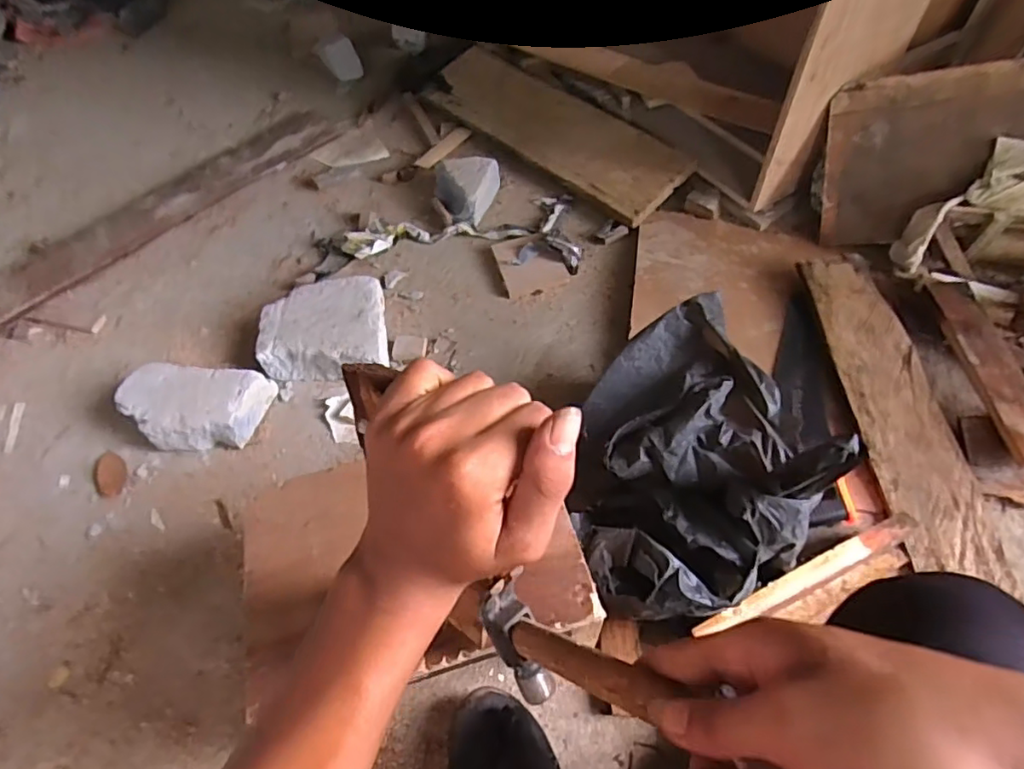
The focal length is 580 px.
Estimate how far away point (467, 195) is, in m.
1.12
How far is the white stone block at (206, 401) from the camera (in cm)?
90.2
